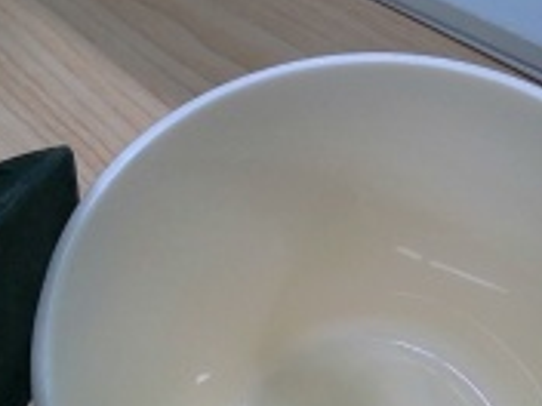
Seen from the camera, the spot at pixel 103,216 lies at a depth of 9 cm.
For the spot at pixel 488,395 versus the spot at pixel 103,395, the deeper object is the spot at pixel 488,395.
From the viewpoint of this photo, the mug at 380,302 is 12 cm away.
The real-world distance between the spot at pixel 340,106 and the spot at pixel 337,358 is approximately 5 cm.
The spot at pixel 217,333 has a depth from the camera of 11 cm.
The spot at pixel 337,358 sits 12 cm from the camera.
